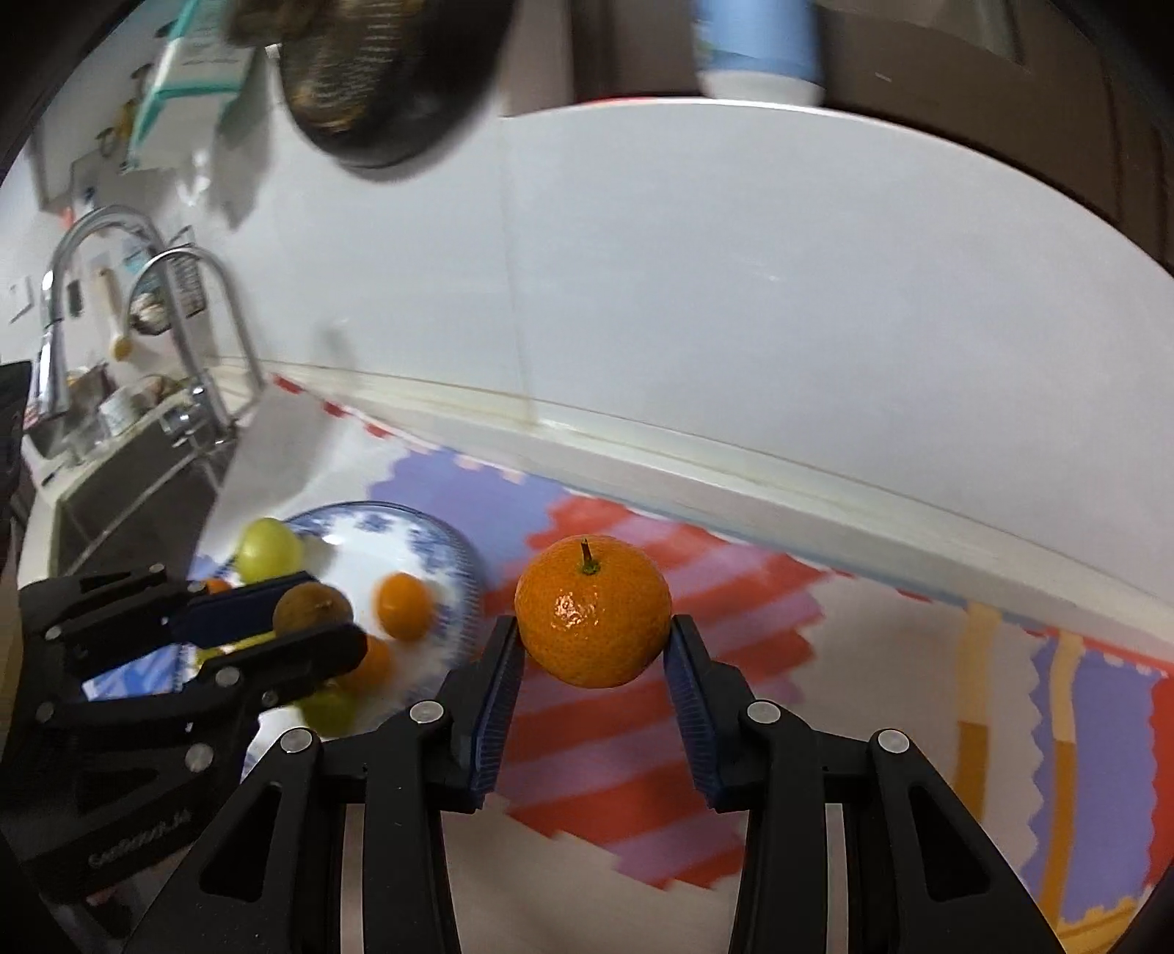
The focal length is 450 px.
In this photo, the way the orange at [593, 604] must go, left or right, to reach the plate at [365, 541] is left.
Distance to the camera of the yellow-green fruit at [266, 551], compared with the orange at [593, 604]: farther.
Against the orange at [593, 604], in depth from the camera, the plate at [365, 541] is farther.
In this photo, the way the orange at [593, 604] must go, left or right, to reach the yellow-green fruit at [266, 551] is left.
